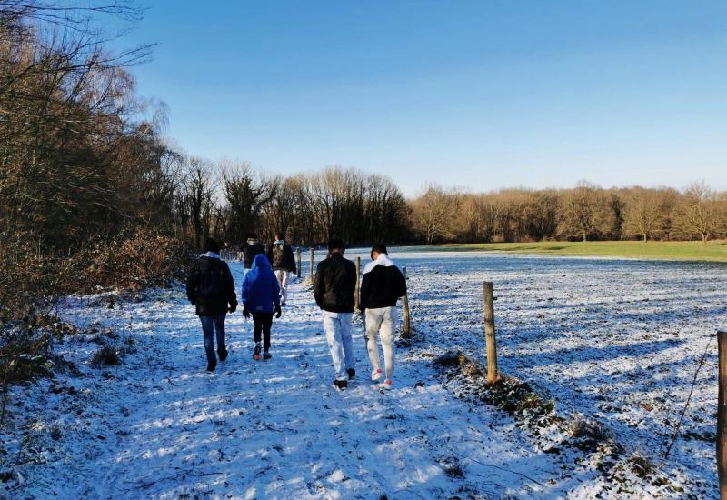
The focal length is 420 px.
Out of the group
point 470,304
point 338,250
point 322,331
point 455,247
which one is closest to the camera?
point 338,250

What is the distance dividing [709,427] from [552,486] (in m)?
3.14

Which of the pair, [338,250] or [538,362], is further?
[538,362]

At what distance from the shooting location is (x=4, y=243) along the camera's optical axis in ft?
21.2

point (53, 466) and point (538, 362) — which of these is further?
point (538, 362)

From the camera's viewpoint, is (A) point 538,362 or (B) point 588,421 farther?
(A) point 538,362

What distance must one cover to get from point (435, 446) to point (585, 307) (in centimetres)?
1077

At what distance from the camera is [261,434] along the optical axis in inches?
184

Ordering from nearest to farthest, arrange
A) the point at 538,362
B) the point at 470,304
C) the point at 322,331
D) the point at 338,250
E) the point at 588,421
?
the point at 588,421, the point at 338,250, the point at 538,362, the point at 322,331, the point at 470,304

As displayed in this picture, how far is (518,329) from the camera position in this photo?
34.4 ft

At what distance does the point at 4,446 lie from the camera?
4012 millimetres

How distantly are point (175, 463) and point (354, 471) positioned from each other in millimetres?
1760

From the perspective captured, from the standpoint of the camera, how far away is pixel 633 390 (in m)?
6.72

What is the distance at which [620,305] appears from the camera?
44.7 ft

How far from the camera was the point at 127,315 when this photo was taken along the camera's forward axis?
33.7ft

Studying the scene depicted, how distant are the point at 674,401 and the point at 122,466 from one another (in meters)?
7.36

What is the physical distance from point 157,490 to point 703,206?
80846 mm

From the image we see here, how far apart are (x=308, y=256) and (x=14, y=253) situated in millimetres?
34481

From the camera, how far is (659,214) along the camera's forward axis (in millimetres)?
74125

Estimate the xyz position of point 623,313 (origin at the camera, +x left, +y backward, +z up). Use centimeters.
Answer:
(-781, -1251, -189)

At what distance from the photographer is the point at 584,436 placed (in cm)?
462

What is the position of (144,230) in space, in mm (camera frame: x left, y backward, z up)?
(7981, -15172, 711)

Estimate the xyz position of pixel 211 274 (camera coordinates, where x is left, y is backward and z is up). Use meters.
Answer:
(2.48, -6.80, -0.39)
